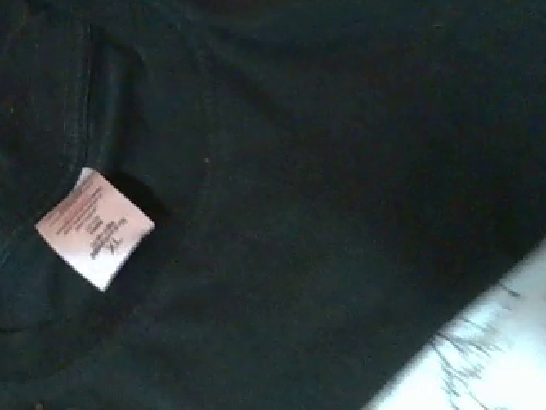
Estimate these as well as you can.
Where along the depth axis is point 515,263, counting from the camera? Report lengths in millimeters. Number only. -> 185
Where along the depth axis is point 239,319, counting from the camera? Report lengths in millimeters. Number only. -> 203
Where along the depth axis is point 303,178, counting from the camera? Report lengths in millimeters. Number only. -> 204
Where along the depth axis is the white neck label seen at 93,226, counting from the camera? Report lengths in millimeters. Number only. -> 219
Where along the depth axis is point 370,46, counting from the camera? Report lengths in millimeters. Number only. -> 199
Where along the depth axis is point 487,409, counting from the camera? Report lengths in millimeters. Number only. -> 187
